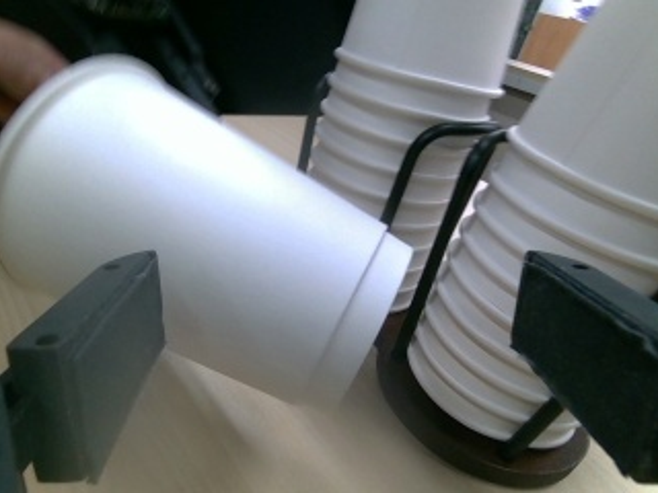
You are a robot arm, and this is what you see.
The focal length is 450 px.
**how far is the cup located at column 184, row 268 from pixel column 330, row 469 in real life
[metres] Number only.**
0.114

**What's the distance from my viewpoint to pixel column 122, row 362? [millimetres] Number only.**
75

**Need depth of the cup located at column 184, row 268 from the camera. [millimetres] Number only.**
119

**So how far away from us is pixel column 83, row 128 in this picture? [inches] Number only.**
4.6

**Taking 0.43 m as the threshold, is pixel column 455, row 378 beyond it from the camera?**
No.

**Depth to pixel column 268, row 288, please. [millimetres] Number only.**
120

